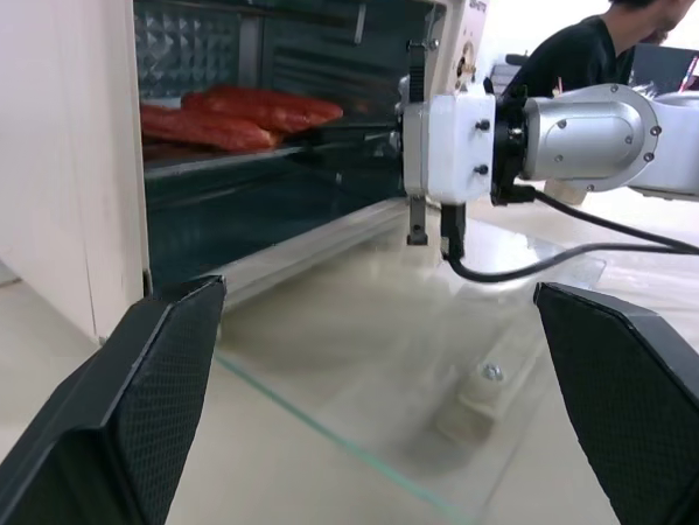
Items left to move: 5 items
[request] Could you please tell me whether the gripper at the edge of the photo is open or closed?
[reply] The gripper is open, with a wide gap between its two black fingers.
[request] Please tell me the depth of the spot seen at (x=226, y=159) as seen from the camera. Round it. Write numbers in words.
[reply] Thirty-one centimetres.
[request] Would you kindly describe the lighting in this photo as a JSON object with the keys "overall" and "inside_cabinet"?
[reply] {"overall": "bright", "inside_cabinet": "darker"}
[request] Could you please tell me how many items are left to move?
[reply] There are 5 items left to move.
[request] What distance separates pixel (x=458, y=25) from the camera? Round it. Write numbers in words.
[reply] Thirty centimetres.
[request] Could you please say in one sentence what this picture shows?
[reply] A view between two black gripper fingers shows a pale work surface, an open cabinet holding long red items, a white and silver robot arm, and a person in a black shirt in the background.
